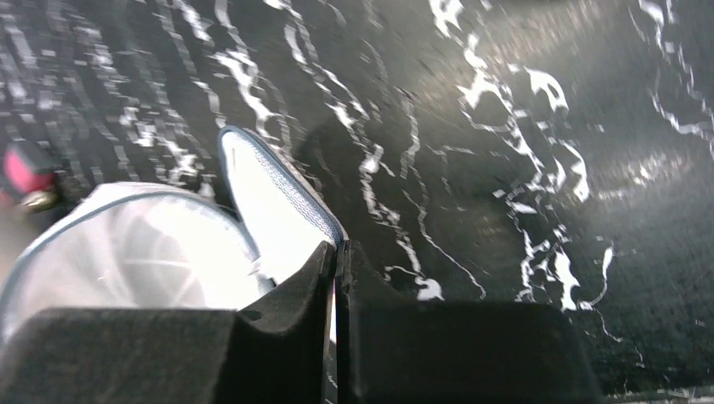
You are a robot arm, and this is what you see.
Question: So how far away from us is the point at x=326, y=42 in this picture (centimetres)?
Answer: 24.6

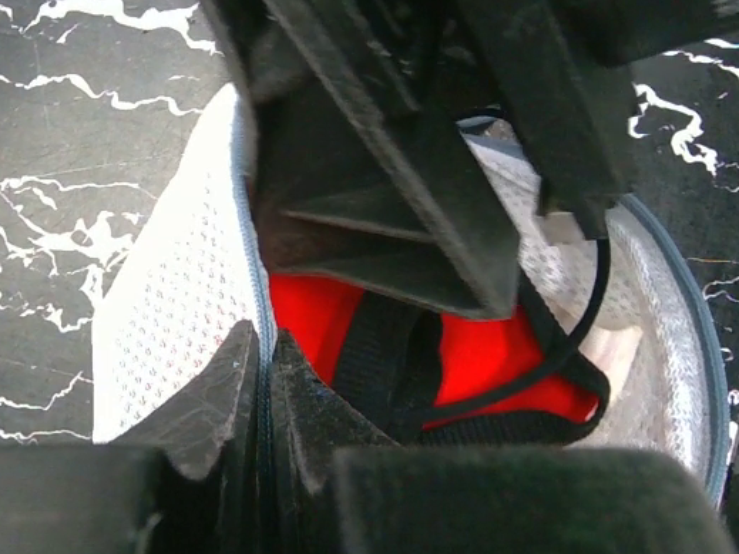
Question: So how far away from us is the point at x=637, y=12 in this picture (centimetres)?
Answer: 9.1

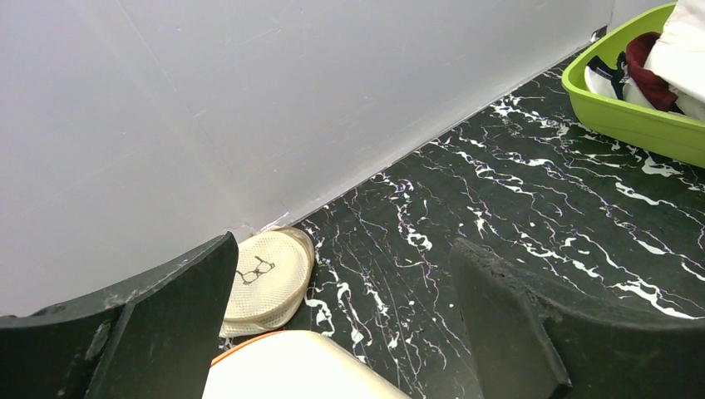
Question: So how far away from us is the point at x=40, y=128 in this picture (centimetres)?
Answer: 44.6

